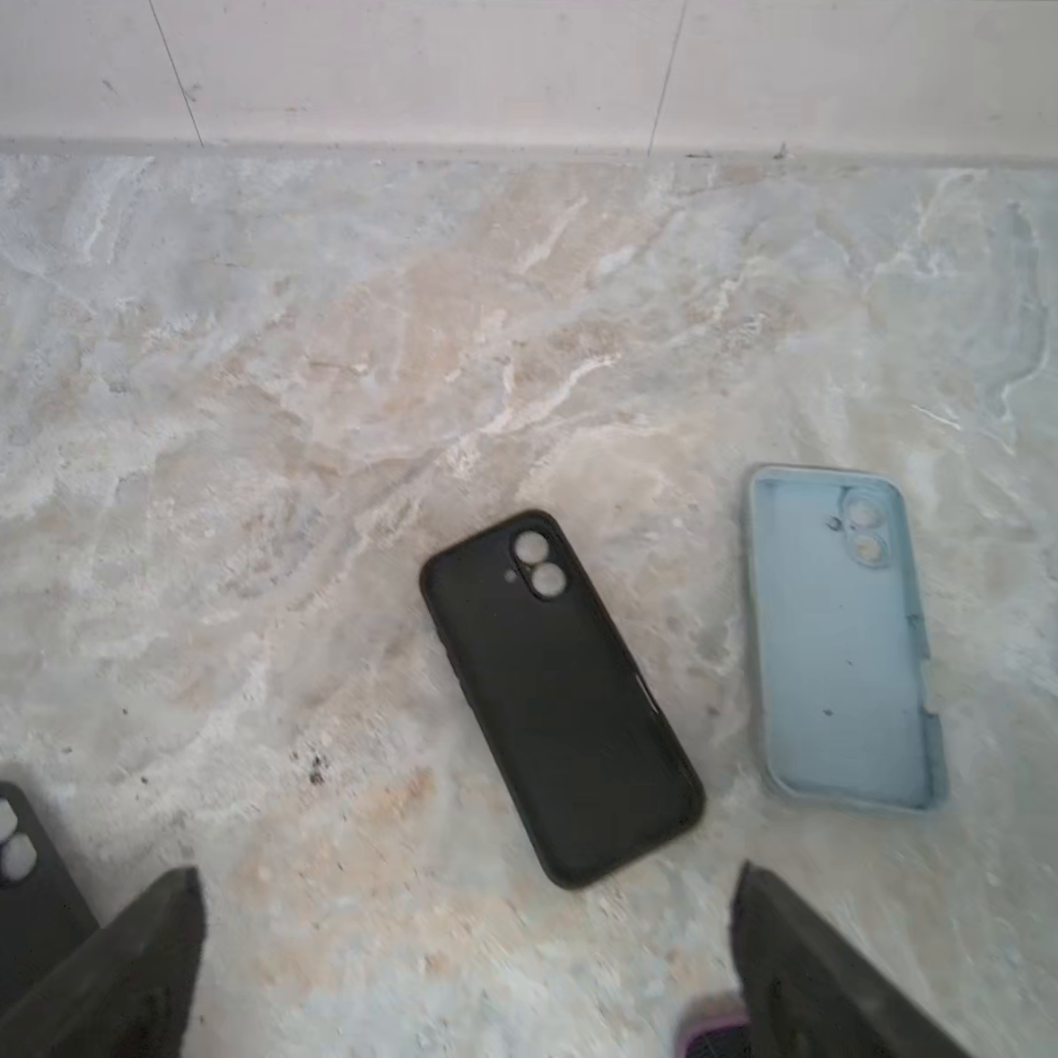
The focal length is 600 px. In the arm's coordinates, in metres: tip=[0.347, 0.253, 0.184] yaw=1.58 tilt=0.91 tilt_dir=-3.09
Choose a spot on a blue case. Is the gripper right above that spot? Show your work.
Blue case: pixel (841, 634)
Spot straight below the gripper: (470, 885)
Offset right in the image ≈ 0.173 m
Offset up in the image ≈ 0.096 m
Image right, in the arm's axes = (cos(yaw), sin(yaw)) = (cos(1.58), sin(1.58)) = (-0.009, 1.000)
Image up, in the arm's axes = (-sin(yaw), cos(yaw)) = (-1.000, -0.009)
Move = offset right × image right + offset up × image up = 0.173 × (-0.009, 1.000) + 0.096 × (-1.000, -0.009) = (-0.098, 0.172) m
Goal = tip + move = (0.347, 0.253) + (-0.098, 0.172) = (0.249, 0.425) m
Distance to move = √((-0.098)² + 0.172²) = 0.198 m
Lined up (within 0.02 m)? 0.198 ≥ 0.02, so no
